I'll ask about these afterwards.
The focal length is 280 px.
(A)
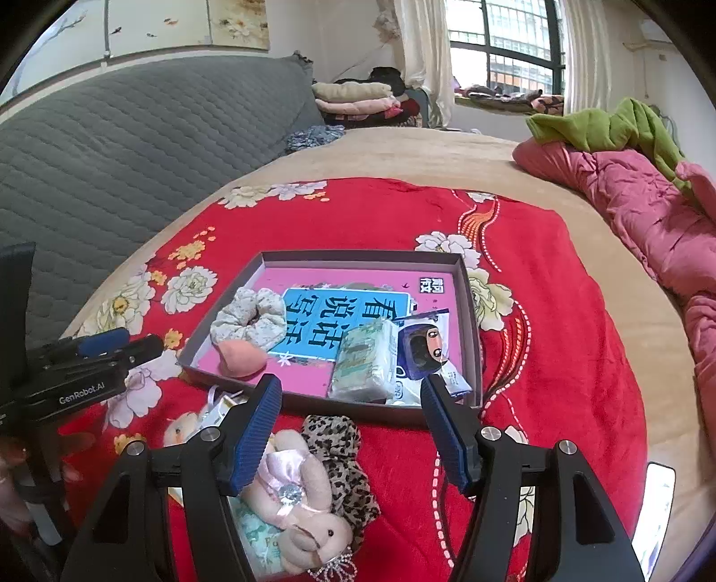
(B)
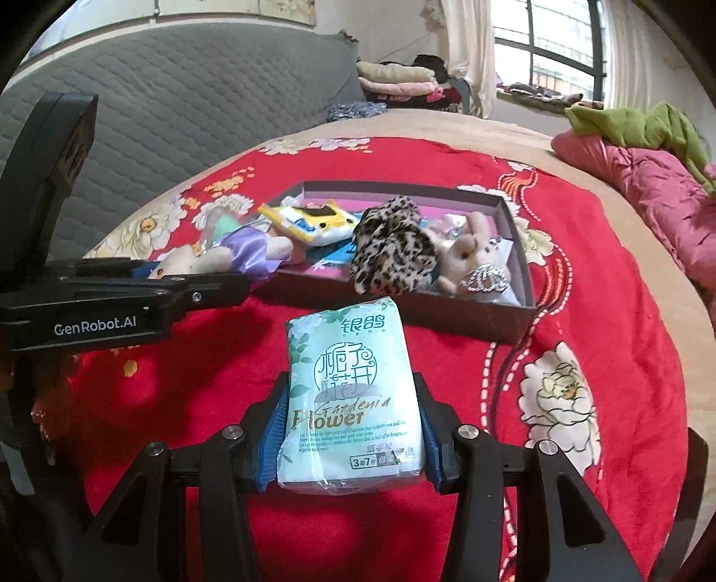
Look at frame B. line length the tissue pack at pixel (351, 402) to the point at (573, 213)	47.9 cm
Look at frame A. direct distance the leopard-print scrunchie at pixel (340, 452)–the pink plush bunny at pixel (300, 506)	5.2 cm
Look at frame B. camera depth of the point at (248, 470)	6.2 cm
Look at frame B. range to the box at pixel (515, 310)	16.6 cm
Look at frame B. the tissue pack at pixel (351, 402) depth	9.3 cm
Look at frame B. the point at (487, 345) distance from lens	18.3 cm
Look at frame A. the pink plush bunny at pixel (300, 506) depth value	14.2 cm
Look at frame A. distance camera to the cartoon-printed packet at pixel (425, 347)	24.1 cm
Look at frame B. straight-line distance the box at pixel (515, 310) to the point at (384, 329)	11.2 cm
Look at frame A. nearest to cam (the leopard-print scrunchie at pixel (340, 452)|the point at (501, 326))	the leopard-print scrunchie at pixel (340, 452)
